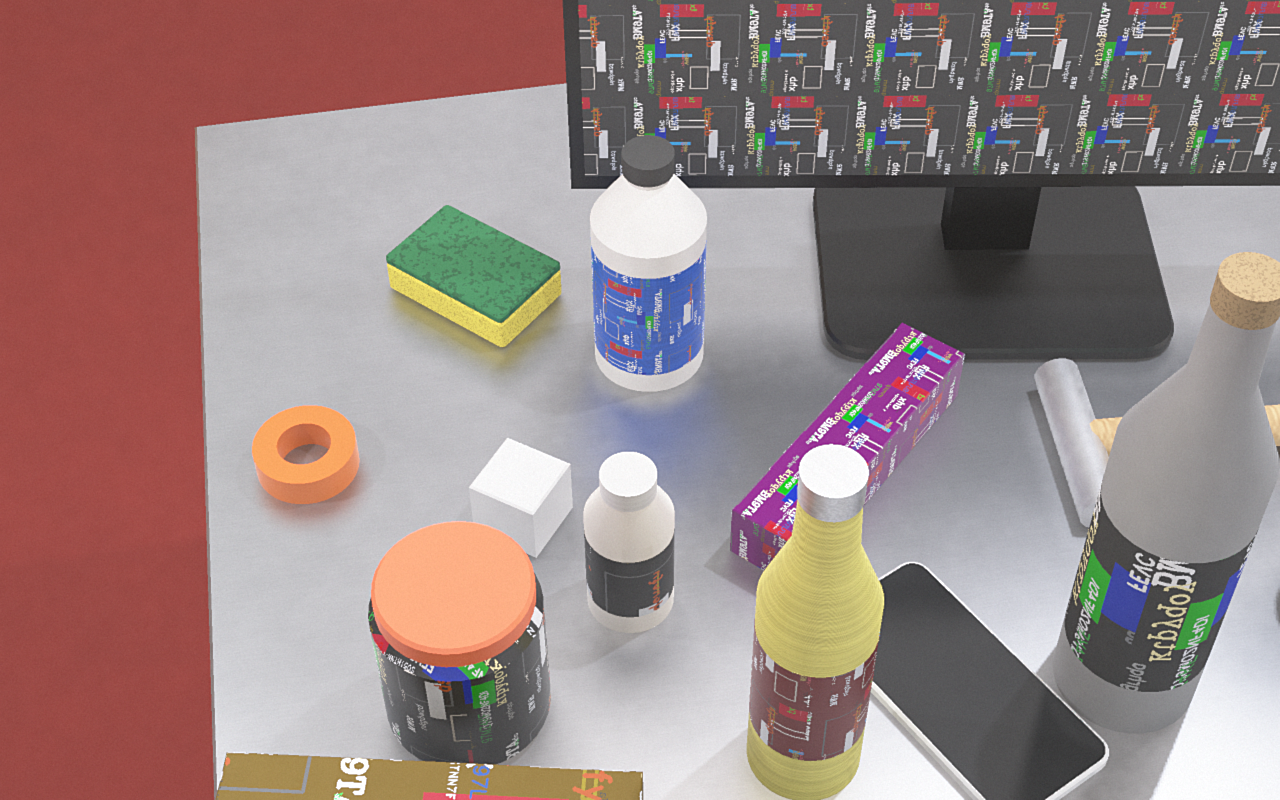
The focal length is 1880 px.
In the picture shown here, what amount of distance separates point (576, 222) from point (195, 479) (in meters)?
0.79

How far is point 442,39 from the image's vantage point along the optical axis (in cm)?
238.3

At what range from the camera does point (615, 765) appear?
98.4 centimetres

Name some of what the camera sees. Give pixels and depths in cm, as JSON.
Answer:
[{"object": "monitor", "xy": [953, 127], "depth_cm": 113.6}, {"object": "jar", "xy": [460, 644], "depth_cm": 90.3}]

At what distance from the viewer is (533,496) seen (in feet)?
3.45

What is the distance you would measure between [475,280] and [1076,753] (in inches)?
18.45

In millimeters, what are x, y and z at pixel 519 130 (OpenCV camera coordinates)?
(-85, -190, 1325)

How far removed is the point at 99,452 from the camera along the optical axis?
6.332 feet

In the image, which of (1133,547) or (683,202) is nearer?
(1133,547)

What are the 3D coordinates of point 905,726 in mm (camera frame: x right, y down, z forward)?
(141, 173, 994)

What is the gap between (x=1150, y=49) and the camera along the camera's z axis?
1093 millimetres

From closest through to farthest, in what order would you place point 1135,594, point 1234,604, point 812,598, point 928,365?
point 812,598 → point 1135,594 → point 1234,604 → point 928,365

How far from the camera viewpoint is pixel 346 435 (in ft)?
3.65

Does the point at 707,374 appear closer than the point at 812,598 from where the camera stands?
No

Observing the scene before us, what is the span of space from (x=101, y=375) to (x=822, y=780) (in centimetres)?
126.1

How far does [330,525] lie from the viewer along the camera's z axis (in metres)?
1.09

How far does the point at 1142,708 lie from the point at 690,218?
1.204 feet

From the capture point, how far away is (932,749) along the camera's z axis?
98.1 centimetres
